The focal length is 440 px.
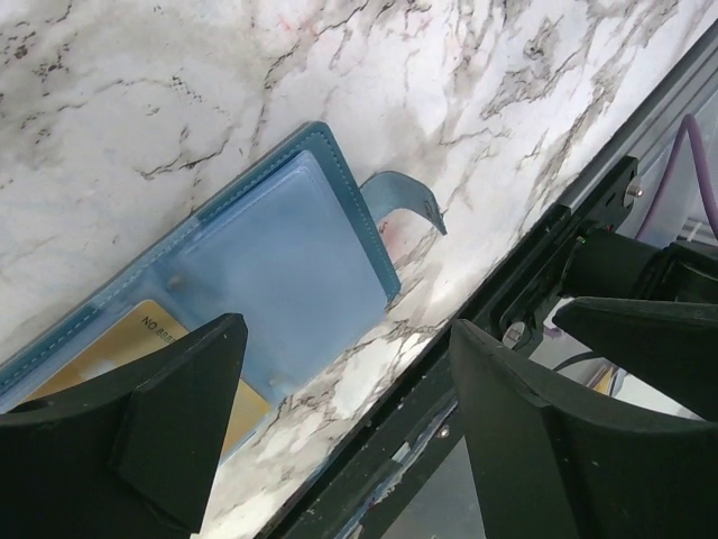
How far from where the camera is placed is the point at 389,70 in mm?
178

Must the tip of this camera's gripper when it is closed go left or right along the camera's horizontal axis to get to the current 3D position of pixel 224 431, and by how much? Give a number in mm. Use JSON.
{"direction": "left", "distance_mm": 35}

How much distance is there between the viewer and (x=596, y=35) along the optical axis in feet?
0.882

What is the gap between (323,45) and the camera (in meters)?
0.155

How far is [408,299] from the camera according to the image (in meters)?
0.255

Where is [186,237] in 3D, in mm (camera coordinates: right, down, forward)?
(-59, -12, 146)

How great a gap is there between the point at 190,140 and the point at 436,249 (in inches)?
6.00

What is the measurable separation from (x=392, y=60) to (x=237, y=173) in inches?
3.12

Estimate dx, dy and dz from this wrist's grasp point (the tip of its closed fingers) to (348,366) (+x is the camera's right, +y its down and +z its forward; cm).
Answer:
(-0.1, 3.2, 9.5)

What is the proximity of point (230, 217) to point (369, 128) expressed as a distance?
72 millimetres

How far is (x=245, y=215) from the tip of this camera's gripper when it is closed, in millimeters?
52

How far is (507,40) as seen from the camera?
0.218 meters

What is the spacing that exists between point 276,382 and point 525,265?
0.218 metres

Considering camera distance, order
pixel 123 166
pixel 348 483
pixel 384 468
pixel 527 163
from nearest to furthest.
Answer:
1. pixel 123 166
2. pixel 527 163
3. pixel 348 483
4. pixel 384 468

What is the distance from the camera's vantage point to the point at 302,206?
16.3 cm

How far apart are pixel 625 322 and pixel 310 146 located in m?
0.120

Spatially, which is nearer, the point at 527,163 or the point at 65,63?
the point at 65,63

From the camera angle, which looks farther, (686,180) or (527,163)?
(686,180)

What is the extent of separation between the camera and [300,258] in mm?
175

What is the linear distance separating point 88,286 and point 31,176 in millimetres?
37

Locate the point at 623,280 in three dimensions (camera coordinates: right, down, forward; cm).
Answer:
(19.4, 0.4, 32.4)

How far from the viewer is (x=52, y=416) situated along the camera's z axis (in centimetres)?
6.4

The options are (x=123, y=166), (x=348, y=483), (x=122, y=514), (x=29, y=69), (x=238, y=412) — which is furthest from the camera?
(x=348, y=483)

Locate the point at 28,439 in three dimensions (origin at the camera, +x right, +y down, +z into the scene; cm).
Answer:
(-4.2, 2.1, 5.5)

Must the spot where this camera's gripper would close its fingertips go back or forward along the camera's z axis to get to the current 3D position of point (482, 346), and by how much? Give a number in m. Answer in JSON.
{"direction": "back", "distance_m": 0.036}

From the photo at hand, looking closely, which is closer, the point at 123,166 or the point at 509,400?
the point at 509,400

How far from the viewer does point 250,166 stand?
15.6cm
